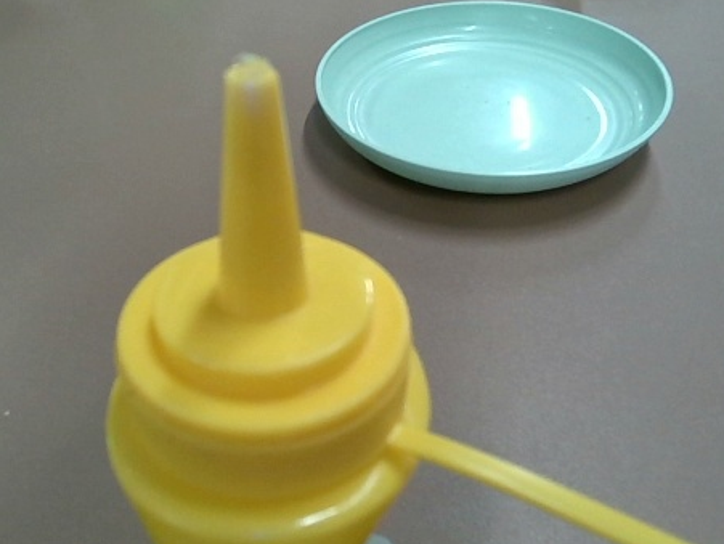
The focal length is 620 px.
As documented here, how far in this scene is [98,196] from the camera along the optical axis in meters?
0.33

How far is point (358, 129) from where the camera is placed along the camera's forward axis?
0.35 m

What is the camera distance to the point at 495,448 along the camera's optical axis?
0.735 ft

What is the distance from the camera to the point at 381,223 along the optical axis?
0.31 m

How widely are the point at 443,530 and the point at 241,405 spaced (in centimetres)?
15.4

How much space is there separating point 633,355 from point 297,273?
212 mm

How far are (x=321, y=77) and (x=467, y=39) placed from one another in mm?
121

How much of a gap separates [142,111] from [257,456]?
0.37 metres

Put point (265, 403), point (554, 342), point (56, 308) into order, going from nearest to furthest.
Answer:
point (265, 403) → point (554, 342) → point (56, 308)

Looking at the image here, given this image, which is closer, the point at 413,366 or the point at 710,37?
the point at 413,366

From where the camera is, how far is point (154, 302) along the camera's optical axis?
0.259 feet

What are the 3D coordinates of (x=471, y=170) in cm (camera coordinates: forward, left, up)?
(32.8, -5.7, 5.3)

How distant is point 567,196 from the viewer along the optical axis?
0.32 metres

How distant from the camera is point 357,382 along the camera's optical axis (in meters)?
0.07

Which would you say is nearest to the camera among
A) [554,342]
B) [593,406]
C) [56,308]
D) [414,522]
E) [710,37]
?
[414,522]

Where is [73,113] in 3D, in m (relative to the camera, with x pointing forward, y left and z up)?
(0.397, 0.188, 0.104)

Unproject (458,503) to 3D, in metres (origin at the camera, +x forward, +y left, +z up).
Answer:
(0.210, -0.032, -0.078)

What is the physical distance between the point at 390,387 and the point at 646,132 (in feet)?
0.95

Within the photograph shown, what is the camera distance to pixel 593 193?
32.3cm

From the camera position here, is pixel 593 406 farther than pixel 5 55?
No

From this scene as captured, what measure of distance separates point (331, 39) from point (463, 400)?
316mm

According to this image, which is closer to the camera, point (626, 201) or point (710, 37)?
point (626, 201)

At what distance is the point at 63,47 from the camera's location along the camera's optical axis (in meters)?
0.47
